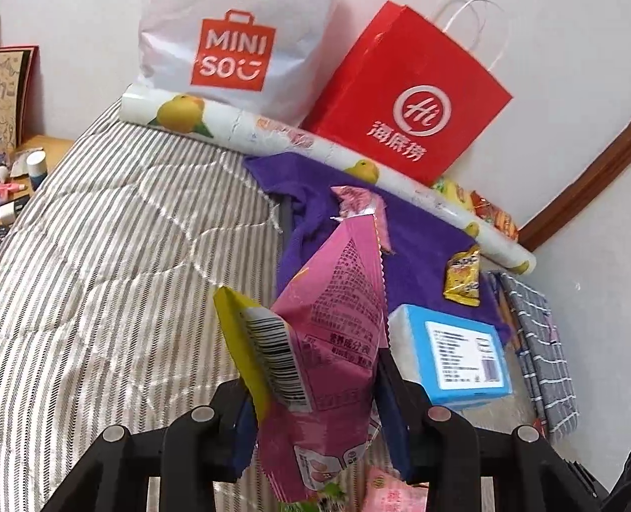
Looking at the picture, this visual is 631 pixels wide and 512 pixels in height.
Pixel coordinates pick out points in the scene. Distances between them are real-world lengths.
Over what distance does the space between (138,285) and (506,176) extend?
2.489 feet

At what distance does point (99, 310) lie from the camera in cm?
18.1

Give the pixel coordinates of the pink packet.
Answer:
[330, 356]

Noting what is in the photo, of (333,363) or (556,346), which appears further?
(556,346)

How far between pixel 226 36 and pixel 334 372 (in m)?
0.36

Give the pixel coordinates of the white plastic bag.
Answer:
(245,17)

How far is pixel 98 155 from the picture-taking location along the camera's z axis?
0.852 feet

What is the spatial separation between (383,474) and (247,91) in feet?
1.38

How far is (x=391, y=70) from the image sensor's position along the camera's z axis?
0.34 meters

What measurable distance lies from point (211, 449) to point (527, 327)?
21.05 inches

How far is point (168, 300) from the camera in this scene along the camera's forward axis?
21.6cm

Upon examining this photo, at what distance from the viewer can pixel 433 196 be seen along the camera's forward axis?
0.46m

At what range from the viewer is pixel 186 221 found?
272mm

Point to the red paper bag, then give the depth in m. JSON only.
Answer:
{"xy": [408, 96], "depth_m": 0.374}

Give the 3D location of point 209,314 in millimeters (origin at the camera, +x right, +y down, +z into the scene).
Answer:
(-83, 45, 227)

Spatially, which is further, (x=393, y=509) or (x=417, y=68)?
(x=417, y=68)

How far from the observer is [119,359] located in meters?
0.17

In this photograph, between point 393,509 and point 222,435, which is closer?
point 222,435

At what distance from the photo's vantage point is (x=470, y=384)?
23.5 cm

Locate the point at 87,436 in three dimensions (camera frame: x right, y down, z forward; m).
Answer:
(-0.143, 0.108, 0.125)
